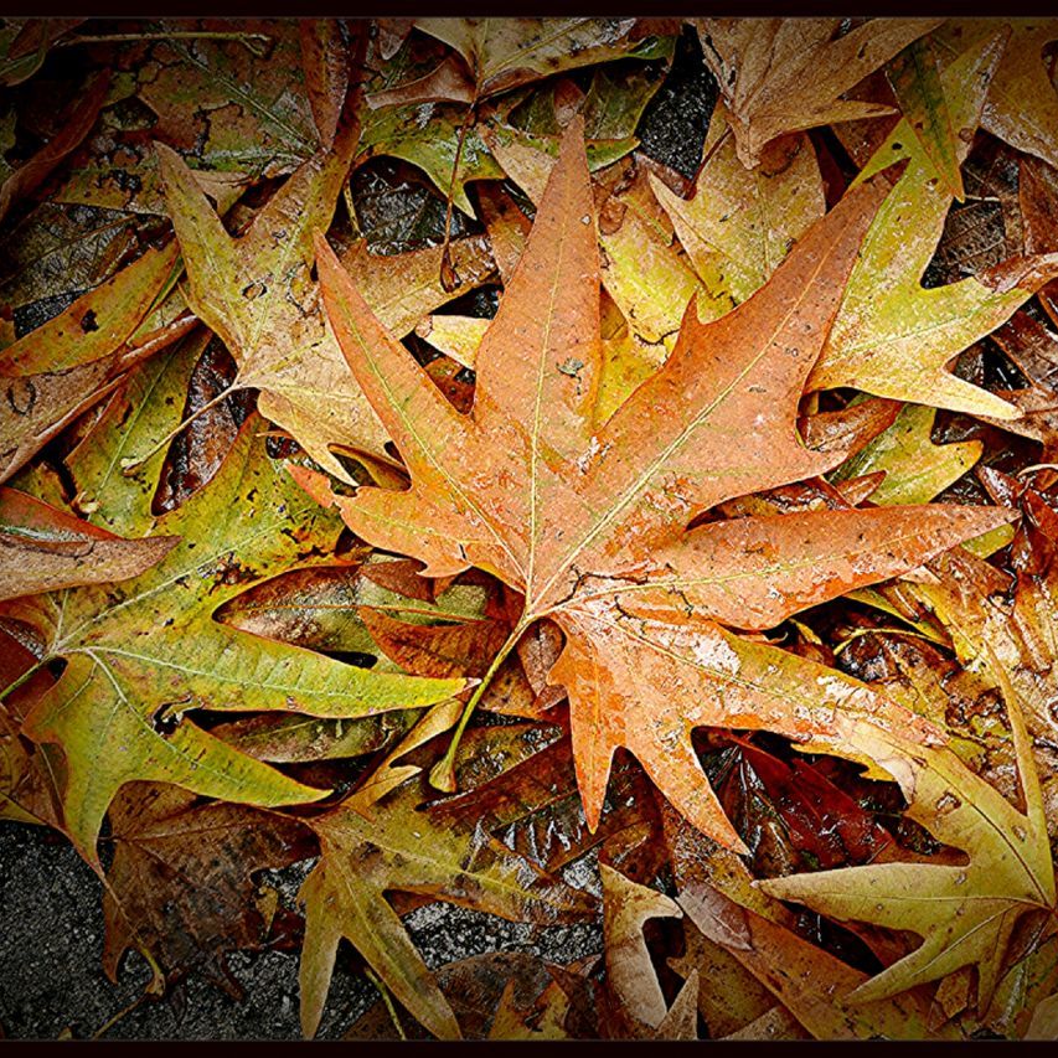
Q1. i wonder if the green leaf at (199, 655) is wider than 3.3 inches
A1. Yes.

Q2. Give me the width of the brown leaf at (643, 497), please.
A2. Approximately 7.7 inches.

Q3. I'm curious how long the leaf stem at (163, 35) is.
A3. Approximately 2.6 inches.

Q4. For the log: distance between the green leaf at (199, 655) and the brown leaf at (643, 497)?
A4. Approximately 5.3 inches.

